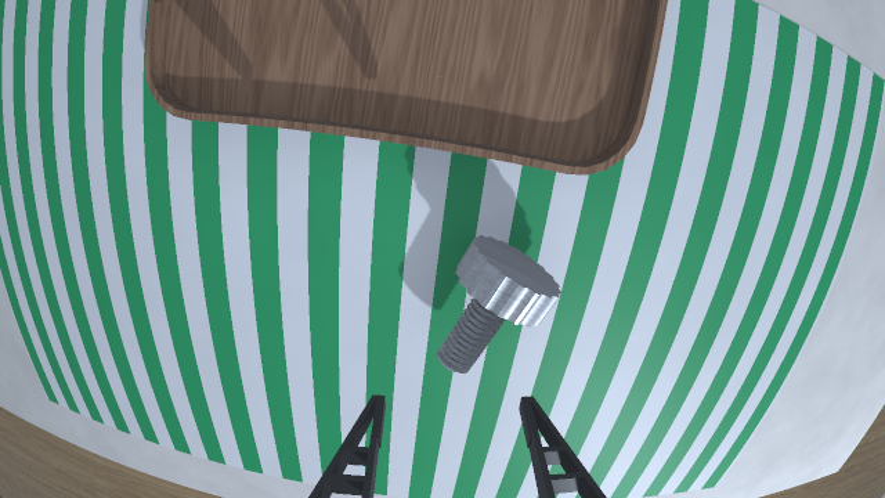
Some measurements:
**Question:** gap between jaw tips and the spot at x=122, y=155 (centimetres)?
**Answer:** 22.7

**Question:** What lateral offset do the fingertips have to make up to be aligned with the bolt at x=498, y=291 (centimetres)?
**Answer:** 2.0 right

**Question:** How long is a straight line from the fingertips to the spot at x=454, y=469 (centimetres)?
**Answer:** 17.5

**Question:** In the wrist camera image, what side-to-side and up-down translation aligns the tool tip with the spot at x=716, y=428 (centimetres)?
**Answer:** 22.1 right, 13.5 down

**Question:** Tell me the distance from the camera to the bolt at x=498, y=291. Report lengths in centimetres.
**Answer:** 17.6

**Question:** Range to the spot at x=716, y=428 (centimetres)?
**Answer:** 27.7

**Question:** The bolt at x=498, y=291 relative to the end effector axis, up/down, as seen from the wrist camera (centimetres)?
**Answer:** 2.3 up

